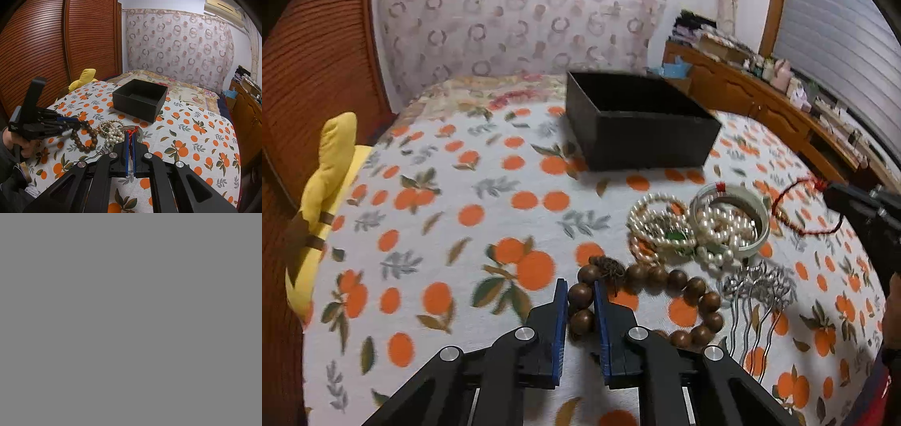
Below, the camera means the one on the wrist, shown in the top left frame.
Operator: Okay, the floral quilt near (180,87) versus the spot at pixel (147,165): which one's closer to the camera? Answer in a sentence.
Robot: That's the spot at pixel (147,165).
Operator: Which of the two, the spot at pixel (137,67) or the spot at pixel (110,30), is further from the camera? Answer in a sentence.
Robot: That would be the spot at pixel (137,67).
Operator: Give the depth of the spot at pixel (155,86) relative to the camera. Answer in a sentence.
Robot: It's roughly 32.7 cm from the lens.
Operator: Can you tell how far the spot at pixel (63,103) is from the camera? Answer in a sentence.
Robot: I'd say 34.5 cm.
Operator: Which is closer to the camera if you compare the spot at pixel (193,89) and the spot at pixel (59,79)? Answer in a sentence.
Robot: The spot at pixel (59,79) is closer.
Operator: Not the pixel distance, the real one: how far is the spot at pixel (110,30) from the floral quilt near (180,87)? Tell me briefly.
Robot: About 113.0 cm, straight-line.
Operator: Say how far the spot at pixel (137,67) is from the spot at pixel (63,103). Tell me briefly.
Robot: ~212.1 cm
